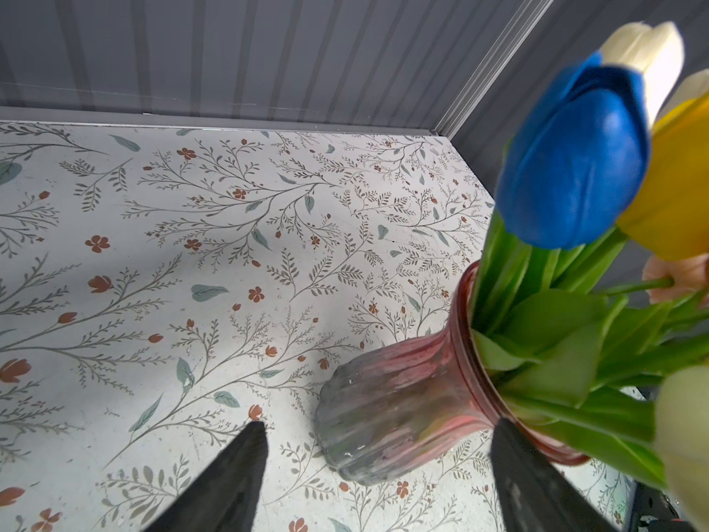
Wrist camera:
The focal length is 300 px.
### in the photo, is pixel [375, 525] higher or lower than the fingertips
In the photo, pixel [375, 525] appears lower than the fingertips.

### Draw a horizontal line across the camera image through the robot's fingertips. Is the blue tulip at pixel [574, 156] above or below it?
In the camera image, the blue tulip at pixel [574, 156] is above the robot's fingertips.

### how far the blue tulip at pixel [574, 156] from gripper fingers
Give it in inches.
It measures 3.6 in.

